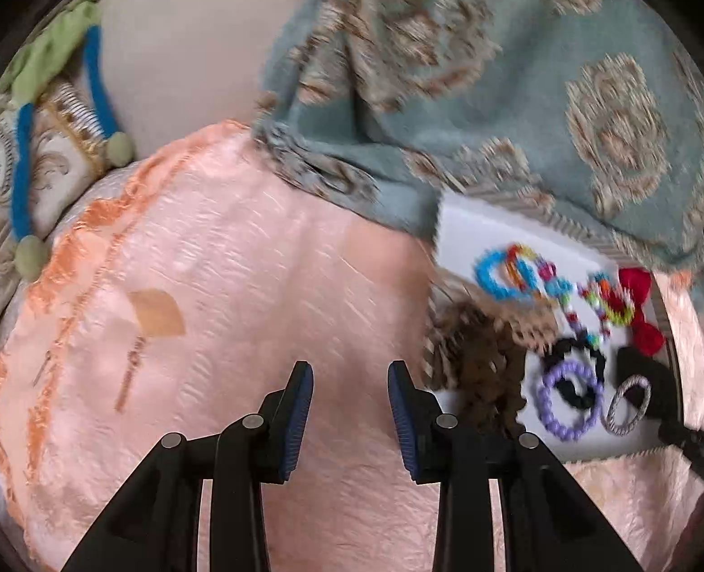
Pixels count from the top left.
### Which has the larger distance to the camera, the spot at pixel (544,396) or the spot at pixel (439,432)?
spot at pixel (544,396)

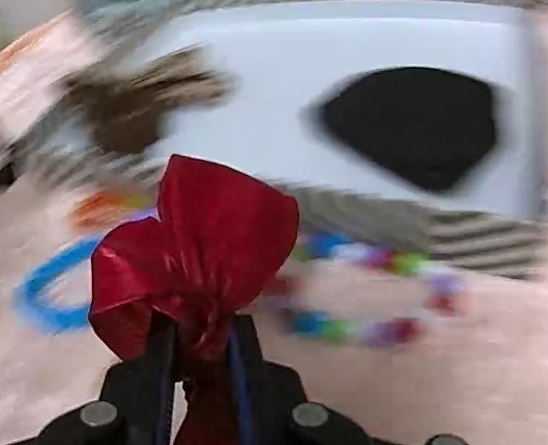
### Which has the larger distance to the camera, the spot at pixel (231,196) or the spot at pixel (526,144)?
spot at pixel (526,144)

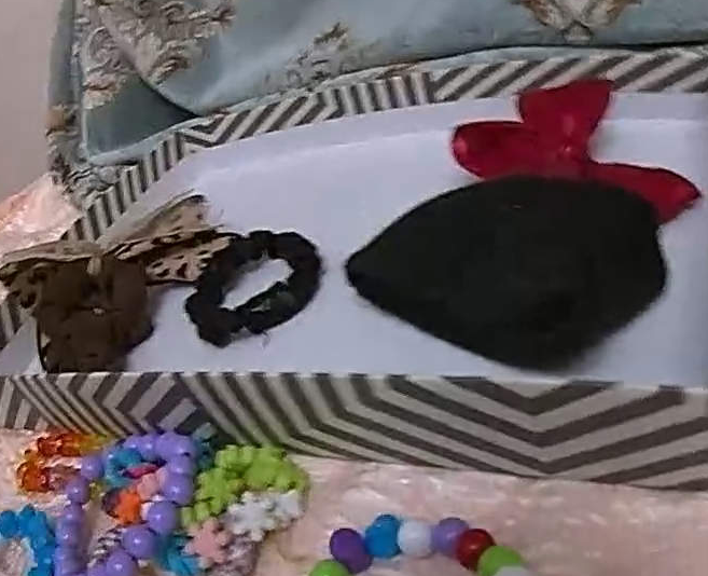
### Which has the larger distance to the camera, the spot at pixel (194,139) or the spot at pixel (133,64)?
spot at pixel (133,64)

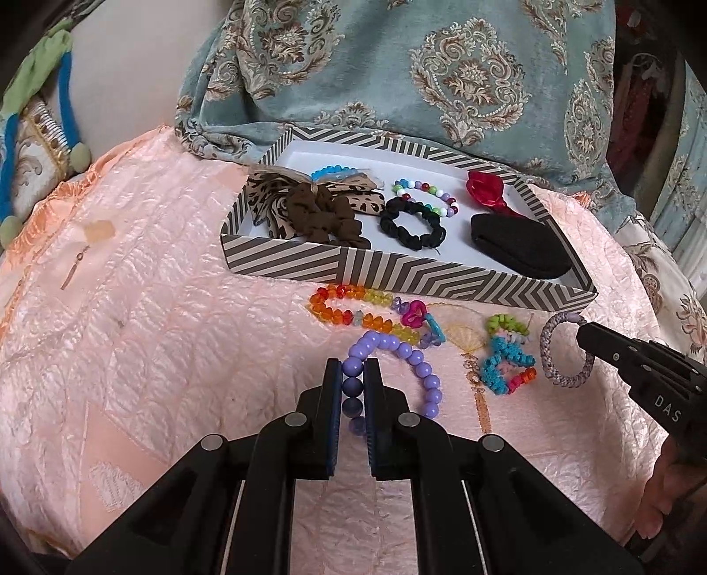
### Which has the larger distance to the camera, the spot at pixel (533,310) or the spot at pixel (216,394)?
spot at pixel (533,310)

